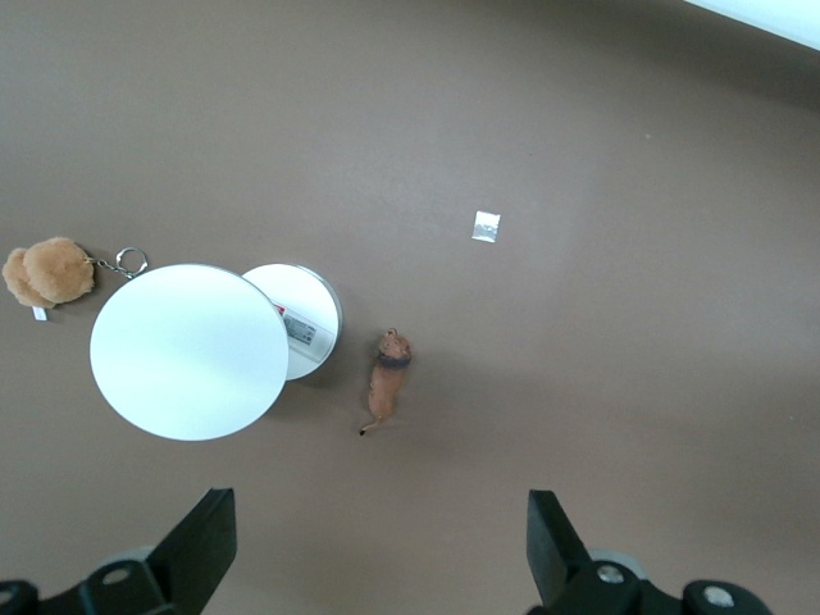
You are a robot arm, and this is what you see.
[request] What's the depth to the lion statue?
[reply] 526 mm
[request] Quick check: the lion statue wider than 50 mm?
[reply] No
[request] how long is the lion statue actually, not in the image
[reply] 104 mm
